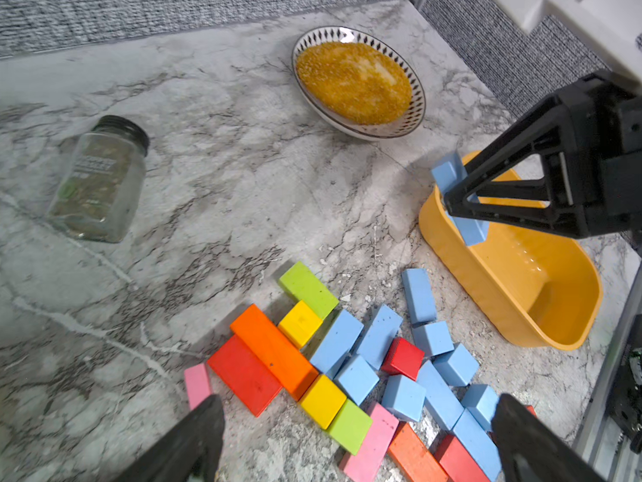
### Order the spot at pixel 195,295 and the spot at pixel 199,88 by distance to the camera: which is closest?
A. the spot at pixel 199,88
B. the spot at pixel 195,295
B. the spot at pixel 195,295

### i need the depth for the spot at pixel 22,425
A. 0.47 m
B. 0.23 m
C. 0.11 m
B. 0.23 m

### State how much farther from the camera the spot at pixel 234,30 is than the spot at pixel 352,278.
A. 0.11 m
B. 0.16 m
A. 0.11 m

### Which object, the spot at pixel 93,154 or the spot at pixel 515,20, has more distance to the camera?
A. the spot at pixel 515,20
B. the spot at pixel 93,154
B. the spot at pixel 93,154

